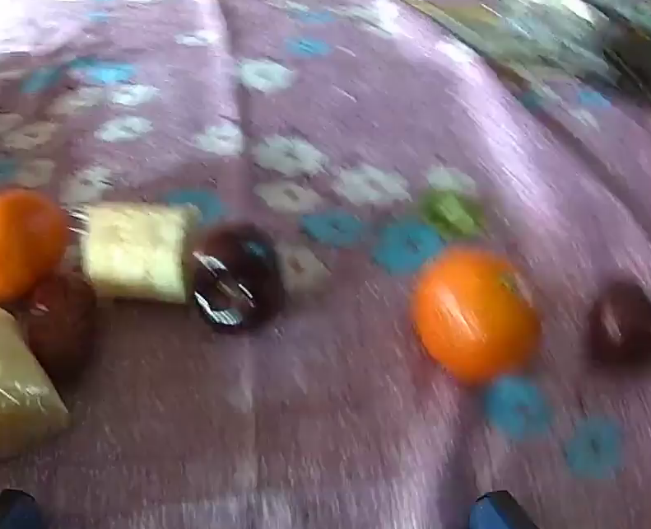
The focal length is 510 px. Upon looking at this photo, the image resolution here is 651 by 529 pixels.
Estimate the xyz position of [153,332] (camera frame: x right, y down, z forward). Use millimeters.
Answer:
(-47, 18, 133)

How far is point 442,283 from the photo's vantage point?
0.13 meters

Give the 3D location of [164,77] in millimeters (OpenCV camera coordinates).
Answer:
(-75, -94, 228)

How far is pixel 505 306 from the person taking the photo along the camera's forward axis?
127mm

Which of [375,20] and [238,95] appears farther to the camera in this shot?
[375,20]

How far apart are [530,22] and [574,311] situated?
21.0cm

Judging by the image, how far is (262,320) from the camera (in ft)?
0.43

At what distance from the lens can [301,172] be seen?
0.19 metres

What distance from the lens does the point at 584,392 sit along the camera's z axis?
137mm

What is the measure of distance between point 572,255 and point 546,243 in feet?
0.04

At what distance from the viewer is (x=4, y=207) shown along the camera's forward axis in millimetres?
119

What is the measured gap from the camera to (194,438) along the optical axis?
114 mm

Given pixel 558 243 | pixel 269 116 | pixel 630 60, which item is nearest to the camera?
pixel 558 243

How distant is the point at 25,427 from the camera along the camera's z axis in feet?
0.31

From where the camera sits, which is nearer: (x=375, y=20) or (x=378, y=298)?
(x=378, y=298)

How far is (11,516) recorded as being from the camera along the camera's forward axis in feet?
0.25

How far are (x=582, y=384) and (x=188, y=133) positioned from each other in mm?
169

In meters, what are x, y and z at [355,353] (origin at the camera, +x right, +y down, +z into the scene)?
(0.008, 0.024, 0.137)

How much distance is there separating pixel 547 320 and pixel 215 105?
15.7 centimetres

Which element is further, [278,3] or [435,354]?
[278,3]

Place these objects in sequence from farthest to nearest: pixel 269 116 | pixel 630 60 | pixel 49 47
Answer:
pixel 630 60, pixel 49 47, pixel 269 116

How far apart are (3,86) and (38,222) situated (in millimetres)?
159

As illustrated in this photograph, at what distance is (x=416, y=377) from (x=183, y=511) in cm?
7.0
